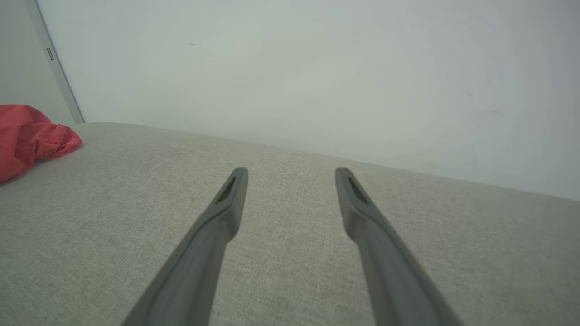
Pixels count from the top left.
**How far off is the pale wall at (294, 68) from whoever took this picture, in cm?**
47.2 centimetres

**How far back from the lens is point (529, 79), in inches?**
13.7 inches

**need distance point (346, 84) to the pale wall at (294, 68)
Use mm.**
116 millimetres

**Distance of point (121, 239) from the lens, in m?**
0.197 metres

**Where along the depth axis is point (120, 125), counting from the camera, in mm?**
510 millimetres

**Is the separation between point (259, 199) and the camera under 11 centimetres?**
nope

